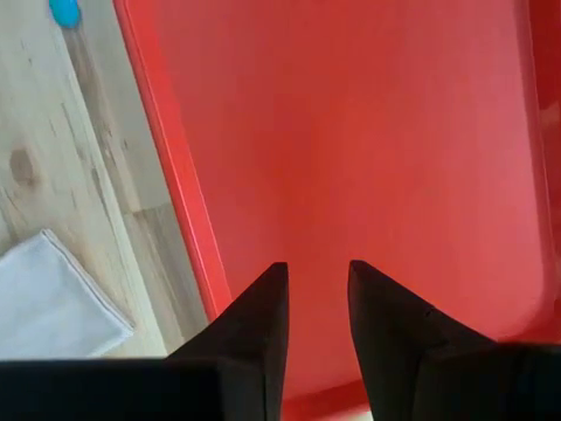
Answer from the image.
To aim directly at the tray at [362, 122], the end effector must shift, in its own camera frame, up.
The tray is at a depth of 32.8 centimetres.
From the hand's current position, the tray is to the right.
